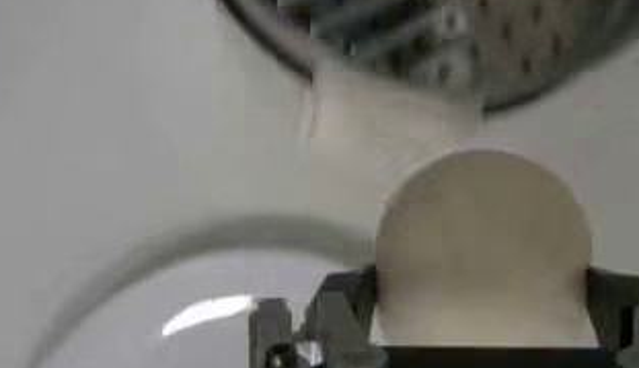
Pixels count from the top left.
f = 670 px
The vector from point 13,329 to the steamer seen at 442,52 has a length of 346 millimeters.
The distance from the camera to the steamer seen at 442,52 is 384 millimeters.
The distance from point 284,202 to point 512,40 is 219 millimeters.
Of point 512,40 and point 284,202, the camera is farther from point 284,202.
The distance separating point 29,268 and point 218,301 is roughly 129 millimeters.
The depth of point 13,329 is 508 millimeters.
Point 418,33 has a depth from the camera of 385 millimeters.
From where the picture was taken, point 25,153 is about 517 millimeters away.
